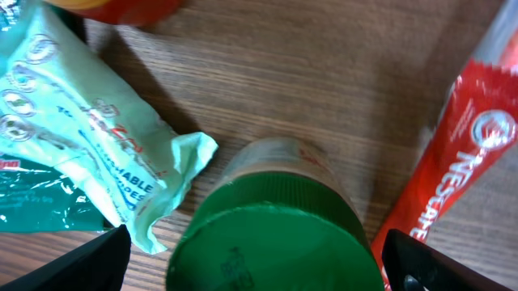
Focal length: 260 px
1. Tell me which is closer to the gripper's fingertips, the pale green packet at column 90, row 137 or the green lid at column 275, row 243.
the green lid
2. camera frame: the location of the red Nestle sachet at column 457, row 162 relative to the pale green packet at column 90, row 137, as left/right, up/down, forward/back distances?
right: 16.2 centimeters; down: 1.1 centimeters; back: 1.2 centimeters
